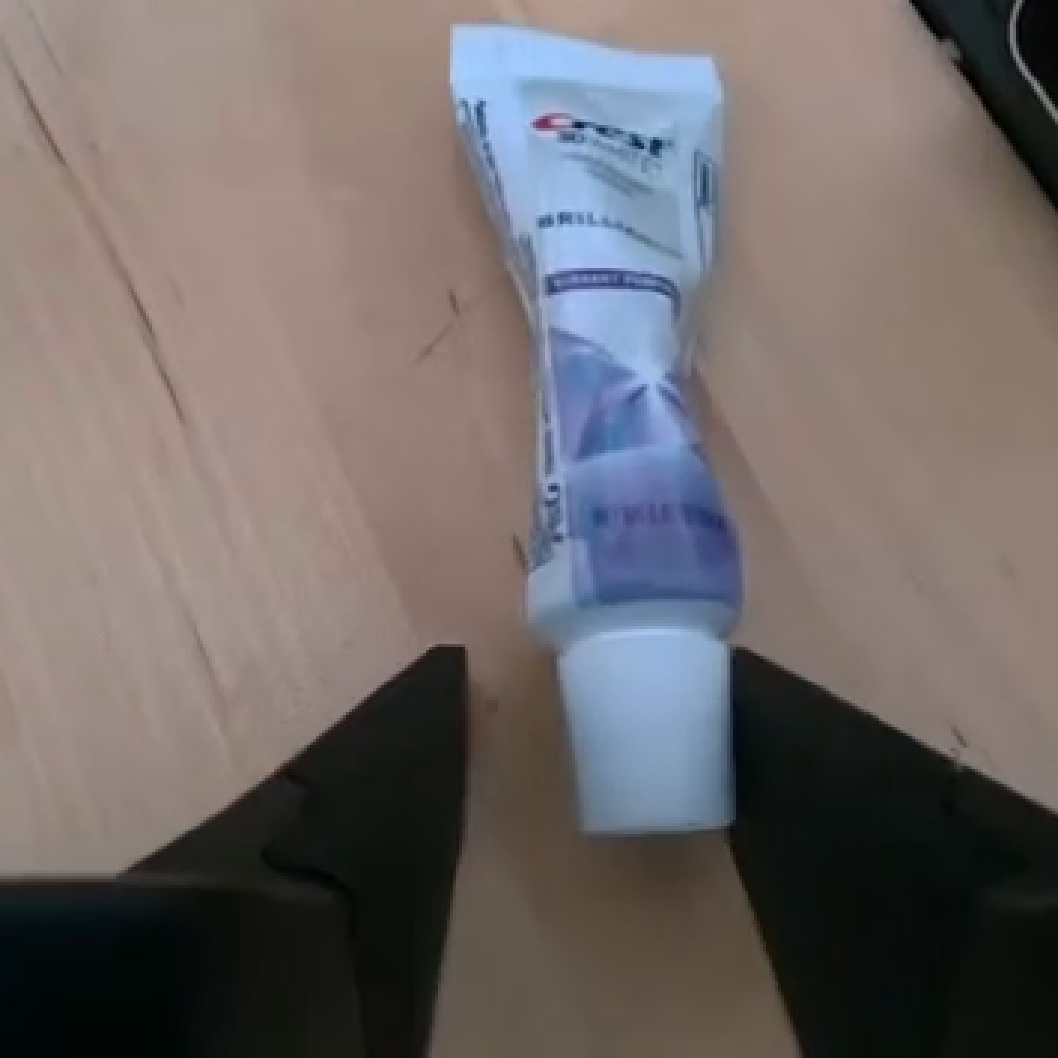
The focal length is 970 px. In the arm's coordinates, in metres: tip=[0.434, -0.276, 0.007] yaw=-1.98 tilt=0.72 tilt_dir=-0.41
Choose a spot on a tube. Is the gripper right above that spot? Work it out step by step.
Tube: pixel (588, 117)
Spot straight below the gripper: (595, 699)
Offset right in the image ≈ 0.000 m
Offset up in the image ≈ 0.066 m
Image right, in the arm's axes = (cos(yaw), sin(yaw)) = (cos(-1.98), sin(-1.98)) = (-0.398, -0.917)
Image up, in the arm's axes = (-sin(yaw), cos(yaw)) = (0.917, -0.398)
Move = offset right · image right + offset up · image up = 0.000 · (-0.398, -0.917) + 0.066 · (0.917, -0.398) = (0.061, -0.026) m
Target = tip + move = (0.434, -0.276) + (0.061, -0.026) = (0.495, -0.302) m
Distance to move = √(0.061² + (-0.026)²) = 0.066 m
Lined up (within 0.02 m)? 0.066 ≥ 0.02, so no
